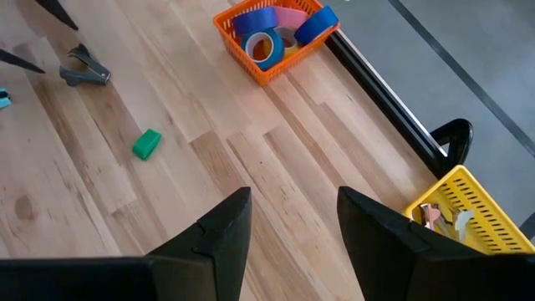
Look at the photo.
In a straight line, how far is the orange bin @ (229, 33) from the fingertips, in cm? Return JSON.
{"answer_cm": 35.2}
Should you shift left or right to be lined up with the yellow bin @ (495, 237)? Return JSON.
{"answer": "right"}
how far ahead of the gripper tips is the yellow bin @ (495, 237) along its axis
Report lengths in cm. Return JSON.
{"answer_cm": 20.1}
